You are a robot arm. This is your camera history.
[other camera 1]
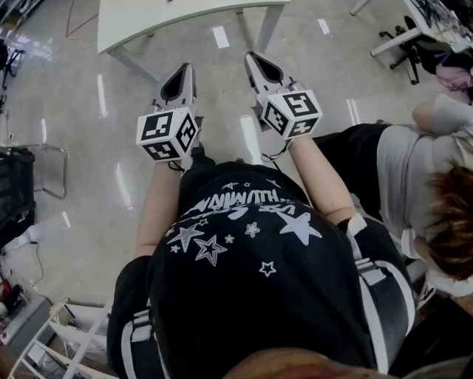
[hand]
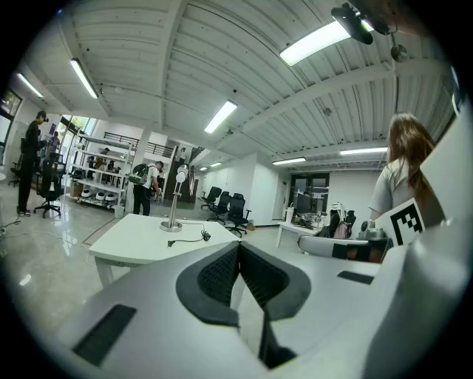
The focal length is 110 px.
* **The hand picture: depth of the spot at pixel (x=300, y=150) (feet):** 10.7
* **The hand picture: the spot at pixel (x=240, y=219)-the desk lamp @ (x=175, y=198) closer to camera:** desk lamp @ (x=175, y=198)
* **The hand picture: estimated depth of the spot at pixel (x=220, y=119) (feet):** 6.4
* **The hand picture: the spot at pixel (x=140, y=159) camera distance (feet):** 8.6
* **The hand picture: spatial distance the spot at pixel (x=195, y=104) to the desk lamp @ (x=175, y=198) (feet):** 7.9
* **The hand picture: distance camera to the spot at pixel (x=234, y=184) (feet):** 15.4
